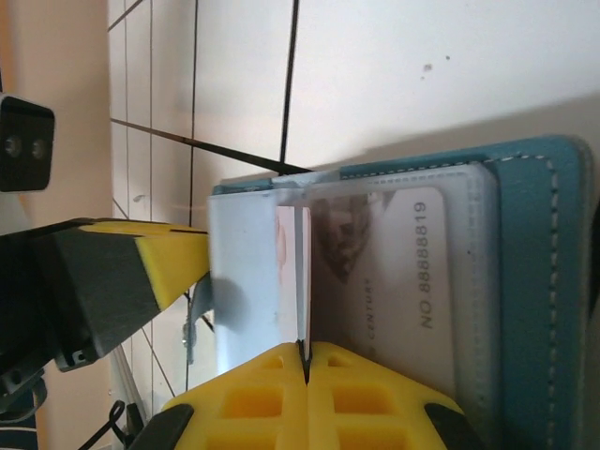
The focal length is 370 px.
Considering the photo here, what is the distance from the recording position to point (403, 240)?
76 millimetres

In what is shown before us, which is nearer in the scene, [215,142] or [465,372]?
[465,372]

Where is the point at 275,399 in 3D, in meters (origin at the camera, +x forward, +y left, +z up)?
(0.070, 0.005, -0.032)

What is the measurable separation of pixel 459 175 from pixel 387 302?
0.104ft

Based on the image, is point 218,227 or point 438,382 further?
point 218,227

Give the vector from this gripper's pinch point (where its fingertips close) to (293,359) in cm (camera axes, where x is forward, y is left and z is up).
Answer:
(-1.3, 0.3, 0.6)

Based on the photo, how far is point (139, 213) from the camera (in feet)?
1.149

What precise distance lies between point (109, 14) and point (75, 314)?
39.3 centimetres

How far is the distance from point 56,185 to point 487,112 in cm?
57.9

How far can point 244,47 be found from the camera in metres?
0.157

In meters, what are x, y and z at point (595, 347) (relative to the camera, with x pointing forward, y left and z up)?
(0.062, -0.050, -0.020)

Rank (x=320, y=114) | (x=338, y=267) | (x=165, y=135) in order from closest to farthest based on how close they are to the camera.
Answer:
(x=338, y=267) < (x=320, y=114) < (x=165, y=135)

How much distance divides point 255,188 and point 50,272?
10.2 cm

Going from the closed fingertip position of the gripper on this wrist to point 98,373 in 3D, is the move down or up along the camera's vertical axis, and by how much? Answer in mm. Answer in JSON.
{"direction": "down", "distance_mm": 215}

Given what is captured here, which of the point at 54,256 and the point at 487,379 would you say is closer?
the point at 487,379

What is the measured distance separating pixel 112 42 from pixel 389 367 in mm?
466

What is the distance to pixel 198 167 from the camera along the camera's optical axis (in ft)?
0.695

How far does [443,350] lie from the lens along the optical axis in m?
0.071

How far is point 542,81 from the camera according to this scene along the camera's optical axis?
66 mm

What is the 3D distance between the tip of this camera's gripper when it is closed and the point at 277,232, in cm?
4.4

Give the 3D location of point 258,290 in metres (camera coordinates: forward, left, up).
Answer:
(0.140, 0.016, -0.023)

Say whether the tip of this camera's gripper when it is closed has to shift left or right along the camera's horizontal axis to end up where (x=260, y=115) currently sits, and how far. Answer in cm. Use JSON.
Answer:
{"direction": "left", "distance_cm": 1.8}

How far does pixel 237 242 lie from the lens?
15.1 cm

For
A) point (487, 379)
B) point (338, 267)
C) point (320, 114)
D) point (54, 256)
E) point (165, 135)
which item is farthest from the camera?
point (165, 135)

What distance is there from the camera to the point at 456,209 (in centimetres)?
6.6

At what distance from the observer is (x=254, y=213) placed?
0.455ft

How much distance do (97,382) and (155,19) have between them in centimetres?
61.0
